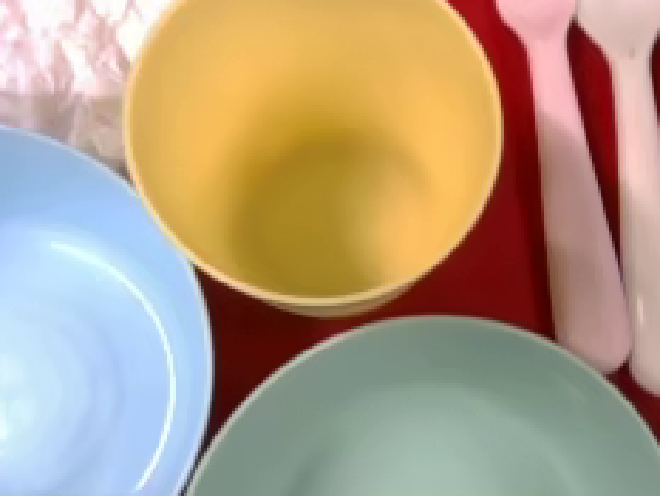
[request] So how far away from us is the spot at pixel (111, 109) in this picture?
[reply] 264 mm
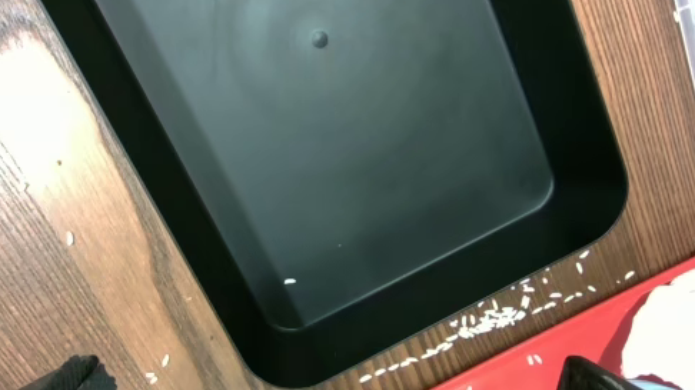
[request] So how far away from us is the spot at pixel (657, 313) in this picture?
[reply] 258 mm
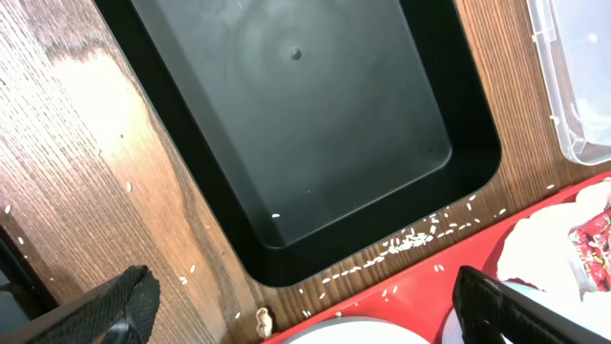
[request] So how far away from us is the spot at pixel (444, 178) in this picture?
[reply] 233 mm
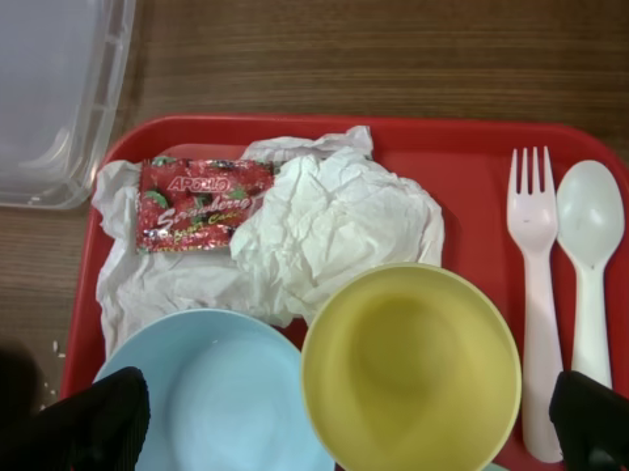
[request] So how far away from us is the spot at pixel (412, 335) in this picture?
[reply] 222 mm
